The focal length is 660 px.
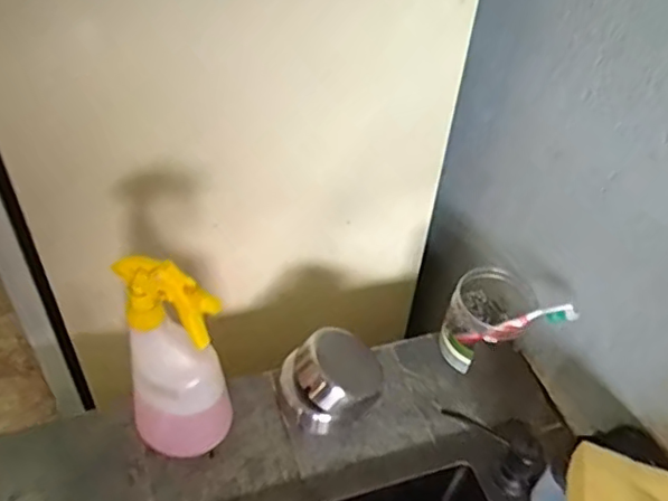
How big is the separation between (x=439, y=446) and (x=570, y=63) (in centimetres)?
40.5

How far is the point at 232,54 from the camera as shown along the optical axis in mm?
627

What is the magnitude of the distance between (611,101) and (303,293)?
0.462 meters

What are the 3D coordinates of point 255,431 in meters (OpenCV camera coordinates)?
(-0.083, 0.192, 0.701)

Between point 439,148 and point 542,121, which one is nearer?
point 542,121

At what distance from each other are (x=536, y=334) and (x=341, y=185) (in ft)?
0.908

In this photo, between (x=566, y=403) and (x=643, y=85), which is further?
(x=566, y=403)

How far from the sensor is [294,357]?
71.5 centimetres

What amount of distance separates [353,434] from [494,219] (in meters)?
0.304

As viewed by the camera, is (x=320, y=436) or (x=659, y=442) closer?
(x=659, y=442)

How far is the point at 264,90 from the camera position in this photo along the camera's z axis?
0.668 m

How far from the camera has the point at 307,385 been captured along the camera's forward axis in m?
0.696

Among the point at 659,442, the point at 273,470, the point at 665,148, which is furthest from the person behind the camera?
the point at 273,470

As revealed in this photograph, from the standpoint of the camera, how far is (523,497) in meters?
0.677

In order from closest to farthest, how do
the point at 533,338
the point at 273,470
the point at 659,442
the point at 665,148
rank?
the point at 665,148, the point at 659,442, the point at 273,470, the point at 533,338

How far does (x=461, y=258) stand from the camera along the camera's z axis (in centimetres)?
87.5

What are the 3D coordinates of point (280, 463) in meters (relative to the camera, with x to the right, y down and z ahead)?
(-0.055, 0.219, 0.676)

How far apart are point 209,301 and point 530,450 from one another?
35.6 cm

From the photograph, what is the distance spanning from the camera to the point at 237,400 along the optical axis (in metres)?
0.730

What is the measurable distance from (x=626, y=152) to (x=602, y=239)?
3.73 inches

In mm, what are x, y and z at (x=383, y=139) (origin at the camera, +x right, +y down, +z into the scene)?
(55, -124, 739)

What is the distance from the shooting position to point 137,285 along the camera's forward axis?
54.5cm

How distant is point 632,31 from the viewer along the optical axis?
0.546 metres
